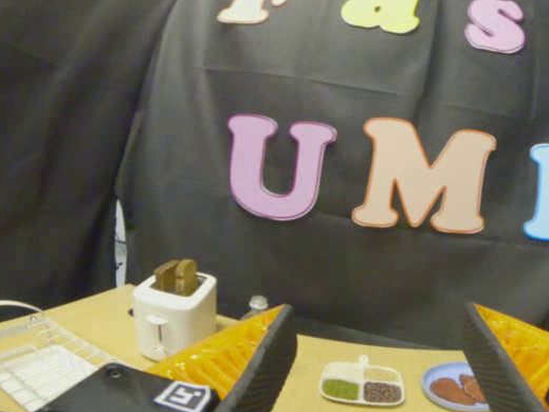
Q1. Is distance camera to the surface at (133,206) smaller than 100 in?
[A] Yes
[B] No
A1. [A] Yes

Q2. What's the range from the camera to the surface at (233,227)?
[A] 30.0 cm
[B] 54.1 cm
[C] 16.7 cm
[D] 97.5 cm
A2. [D] 97.5 cm

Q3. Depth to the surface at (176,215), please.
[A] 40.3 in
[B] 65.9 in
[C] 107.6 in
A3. [A] 40.3 in

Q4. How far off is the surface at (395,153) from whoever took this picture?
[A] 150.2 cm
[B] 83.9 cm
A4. [B] 83.9 cm

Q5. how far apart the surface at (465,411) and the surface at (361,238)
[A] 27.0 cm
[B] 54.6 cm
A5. [B] 54.6 cm

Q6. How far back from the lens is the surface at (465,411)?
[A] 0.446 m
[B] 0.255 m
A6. [A] 0.446 m

